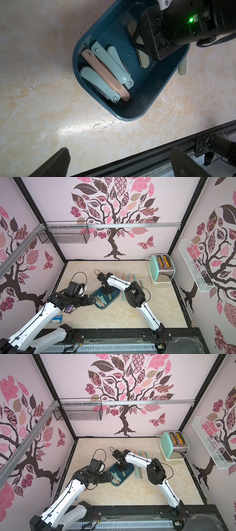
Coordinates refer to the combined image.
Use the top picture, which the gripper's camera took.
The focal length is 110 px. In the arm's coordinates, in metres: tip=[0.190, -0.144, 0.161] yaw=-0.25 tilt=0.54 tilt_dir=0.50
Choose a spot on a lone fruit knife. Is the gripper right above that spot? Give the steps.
Lone fruit knife: pixel (142, 58)
Where the gripper would land: (90, 112)
Offset right in the picture ~ 0.121 m
Offset up in the picture ~ 0.111 m
Picture right, in the arm's axes = (cos(yaw), sin(yaw)) = (cos(-0.25), sin(-0.25)) = (0.969, -0.247)
Picture up, in the arm's axes = (-sin(yaw), cos(yaw)) = (0.247, 0.969)
Move = offset right * picture right + offset up * picture up = 0.121 * (0.969, -0.247) + 0.111 * (0.247, 0.969) = (0.145, 0.078) m
Goal = tip + move = (0.190, -0.144) + (0.145, 0.078) = (0.335, -0.066) m
Length of the move = sqrt(0.145**2 + 0.078**2) = 0.165 m
Lined up (within 0.02 m)? 0.165 >= 0.02, so no
